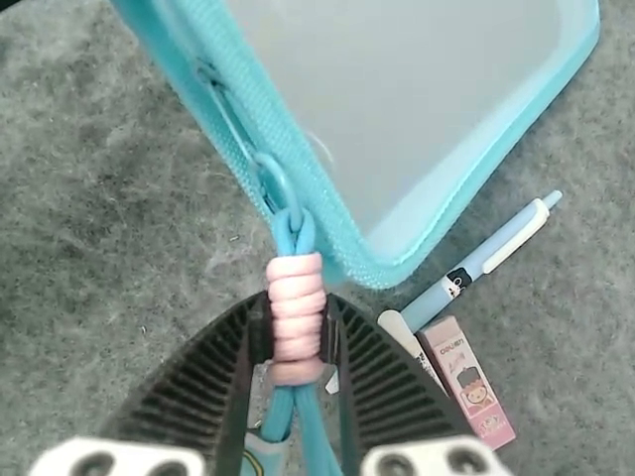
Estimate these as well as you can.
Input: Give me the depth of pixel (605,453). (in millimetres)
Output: 214 mm.
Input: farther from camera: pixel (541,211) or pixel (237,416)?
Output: Pixel (541,211).
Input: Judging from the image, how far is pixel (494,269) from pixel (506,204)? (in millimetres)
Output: 32 mm.
